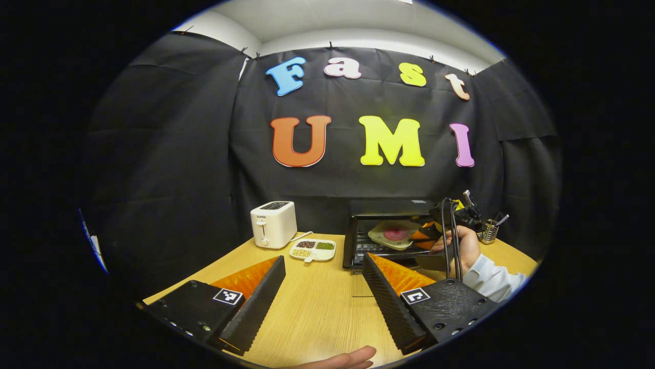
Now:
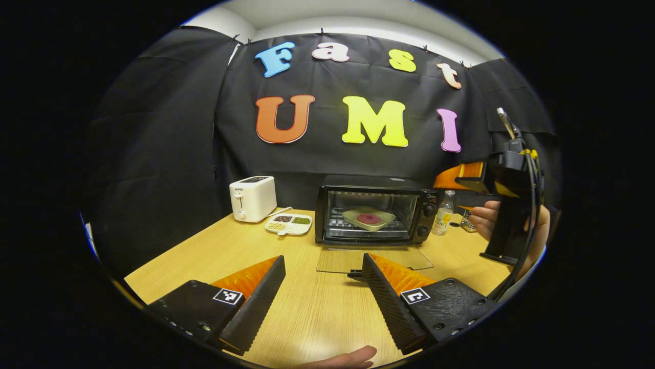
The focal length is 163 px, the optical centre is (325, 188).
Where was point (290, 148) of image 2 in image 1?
[309, 172]
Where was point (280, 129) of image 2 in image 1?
[298, 152]
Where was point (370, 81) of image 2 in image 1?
[383, 98]
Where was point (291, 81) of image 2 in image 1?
[305, 100]
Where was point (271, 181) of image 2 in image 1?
[292, 206]
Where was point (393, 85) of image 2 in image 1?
[406, 101]
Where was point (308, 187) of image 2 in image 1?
[329, 211]
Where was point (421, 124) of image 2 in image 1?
[435, 141]
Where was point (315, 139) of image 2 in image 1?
[334, 162]
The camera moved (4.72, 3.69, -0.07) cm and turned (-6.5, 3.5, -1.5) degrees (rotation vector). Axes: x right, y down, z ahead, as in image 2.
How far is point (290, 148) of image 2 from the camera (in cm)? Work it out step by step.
Match in image 1: (309, 172)
Lens distortion: small
Without the rotation = (309, 172) rotated by (6.5, -3.5, 1.5) degrees = (299, 152)
Shift in x = 299 − 290 = 9 px, too small to triangulate
Depth by eye ≈ 73.8 cm
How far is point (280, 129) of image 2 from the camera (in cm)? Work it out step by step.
Match in image 1: (298, 152)
Lens distortion: too large to triangulate
Depth by eye ≈ 72.8 cm
